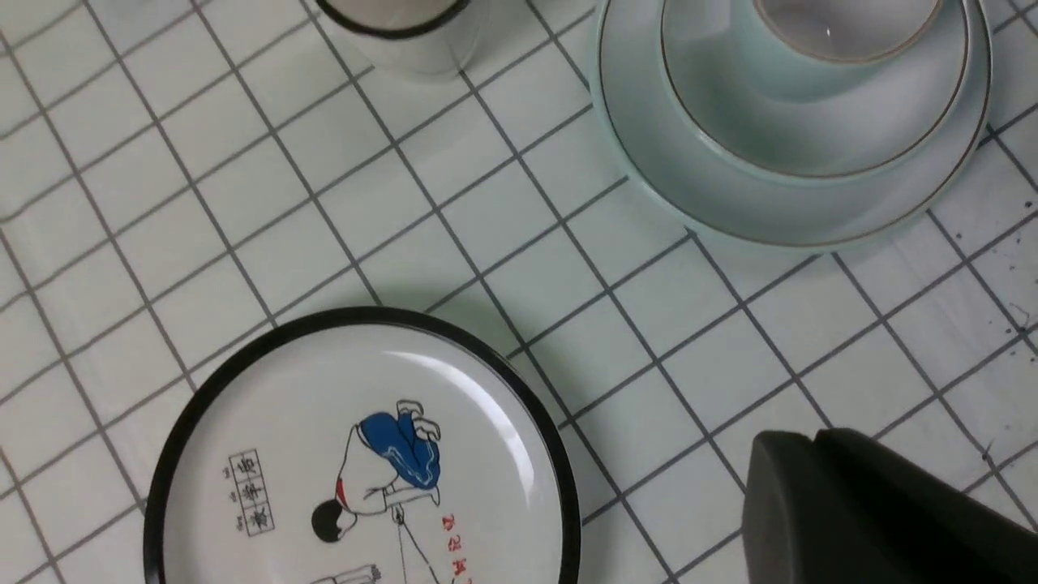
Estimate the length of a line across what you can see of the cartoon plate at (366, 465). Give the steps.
Physical size ≈ 17.5 cm
Edge pixels: (165, 445), (561, 445)
Size in the image = 561 − 165 = 396 px
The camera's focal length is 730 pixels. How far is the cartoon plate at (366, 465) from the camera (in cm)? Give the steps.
Distance = focal length × physical size ÷ size in the image = 730 × 17.5 ÷ 396 = 32.3 cm
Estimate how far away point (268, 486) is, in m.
0.333
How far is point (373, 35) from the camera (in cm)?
28.8
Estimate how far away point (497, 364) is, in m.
0.322
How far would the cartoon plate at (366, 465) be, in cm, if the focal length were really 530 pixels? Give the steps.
Distance = focal length × physical size ÷ size in the image = 530 × 17.5 ÷ 396 = 23.4 cm
